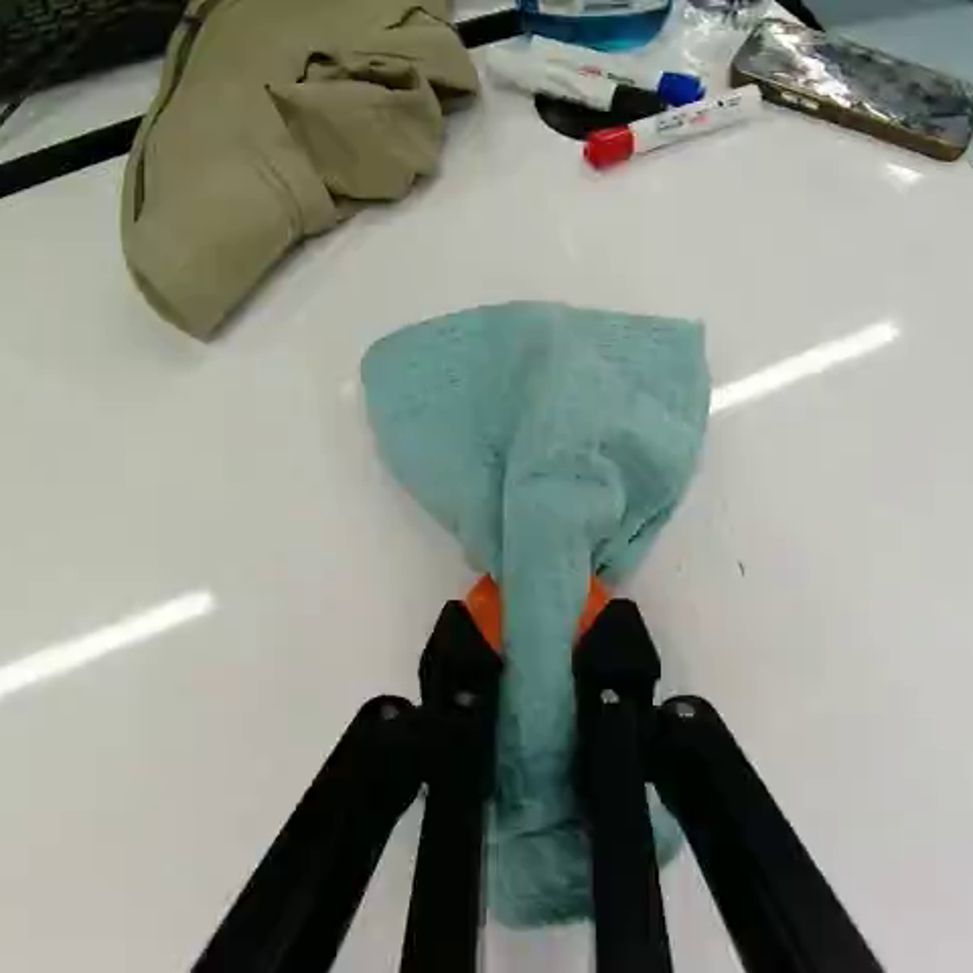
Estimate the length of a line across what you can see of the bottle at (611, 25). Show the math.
Actual size ≈ 9.8 cm
Endpoints: (524, 25), (661, 25)
Size in pixels = 661 - 524 = 137 px
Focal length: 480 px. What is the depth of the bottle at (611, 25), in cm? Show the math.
Depth = focal length * actual size / size in pixels = 480 * 9.8 / 137 = 34.3 cm
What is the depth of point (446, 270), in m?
0.274
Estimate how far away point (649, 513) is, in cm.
16.5
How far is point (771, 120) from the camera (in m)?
0.318
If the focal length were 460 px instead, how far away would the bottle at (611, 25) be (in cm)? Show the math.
Depth = focal length * actual size / size in pixels = 460 * 9.8 / 137 = 32.9 cm
